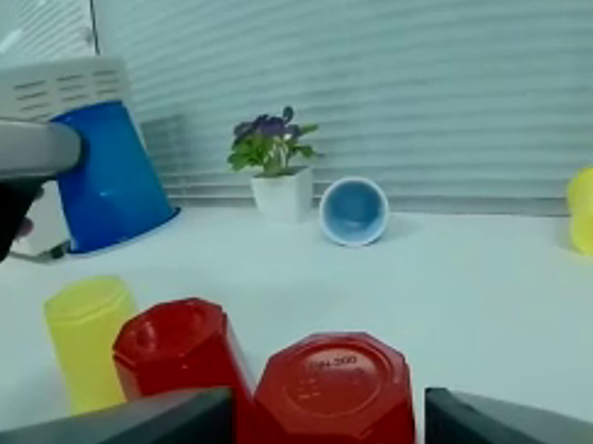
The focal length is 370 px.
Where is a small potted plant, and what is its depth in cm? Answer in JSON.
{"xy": [267, 145], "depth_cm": 45.2}
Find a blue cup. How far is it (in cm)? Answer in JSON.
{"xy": [115, 201], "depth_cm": 17.8}
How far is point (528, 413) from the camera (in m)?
0.07
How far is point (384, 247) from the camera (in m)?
0.38
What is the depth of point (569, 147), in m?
0.39
